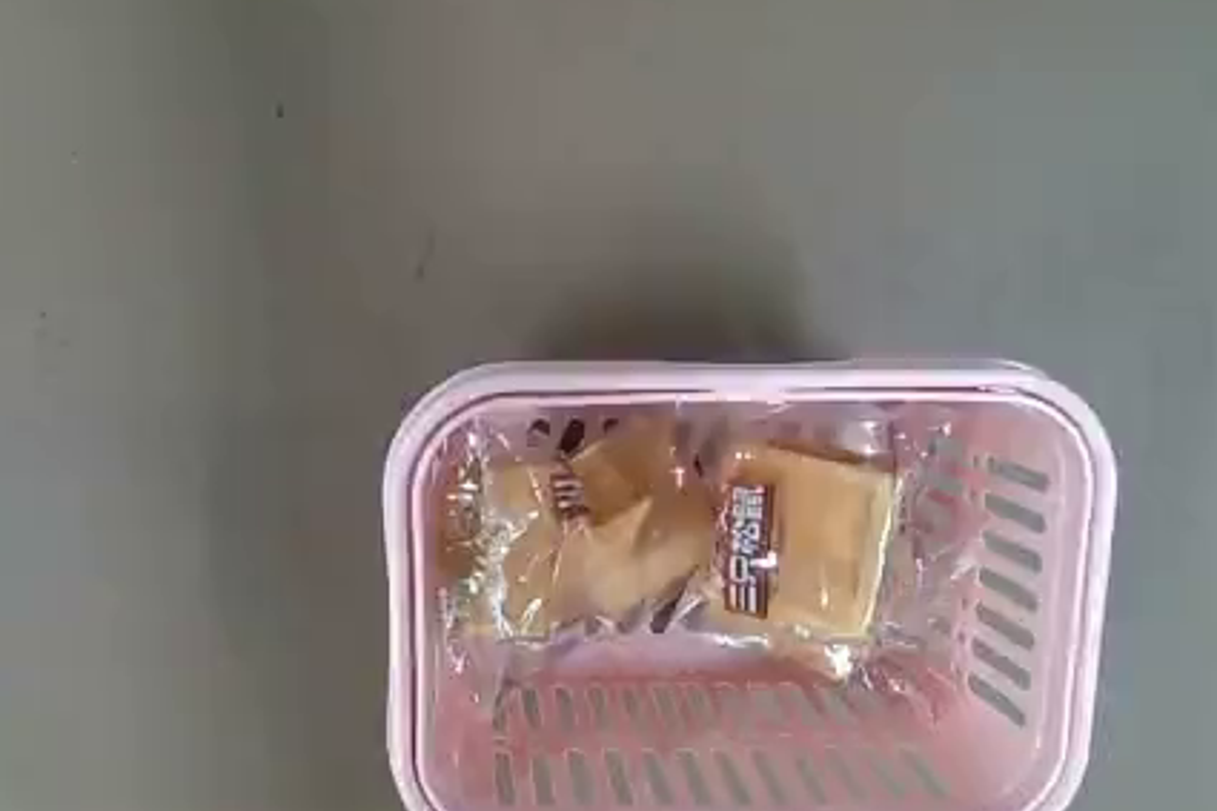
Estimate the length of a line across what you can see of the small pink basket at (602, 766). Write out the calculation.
Real size ≈ 27.6 cm
Edges: (391, 617), (1101, 611)
Apparent size = √((1101 - 391)² + (617 - 611)²) = 710 px
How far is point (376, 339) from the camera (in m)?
0.56
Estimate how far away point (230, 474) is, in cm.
57.0
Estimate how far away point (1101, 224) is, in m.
0.54
